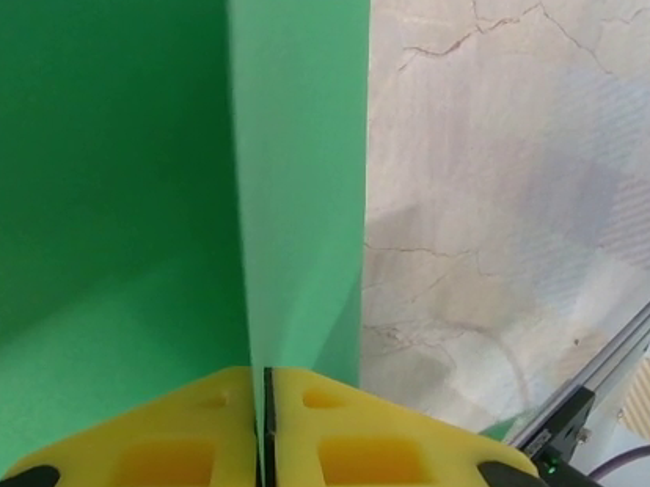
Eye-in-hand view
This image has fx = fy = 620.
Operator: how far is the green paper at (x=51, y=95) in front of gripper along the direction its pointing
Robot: 1.5 cm
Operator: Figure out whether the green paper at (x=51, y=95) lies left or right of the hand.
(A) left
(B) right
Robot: (A) left
